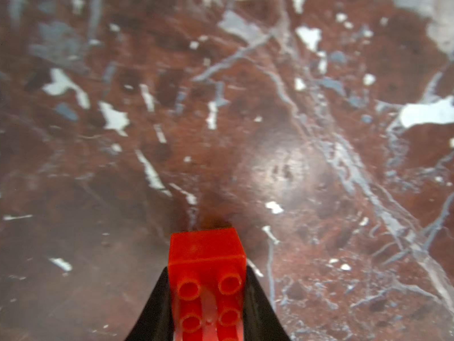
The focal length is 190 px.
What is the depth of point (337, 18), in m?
0.070
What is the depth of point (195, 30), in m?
0.071
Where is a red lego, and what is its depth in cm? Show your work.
Pixel: (207, 256)
Endpoints: (169, 284), (244, 284)
Span in pixels = 244 - 169 = 75 px
Physical span ≈ 3.0 cm
Depth = focal length * physical span / span in pixels = 190 * 3.0 / 75 = 7.6 cm
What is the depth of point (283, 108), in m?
0.079
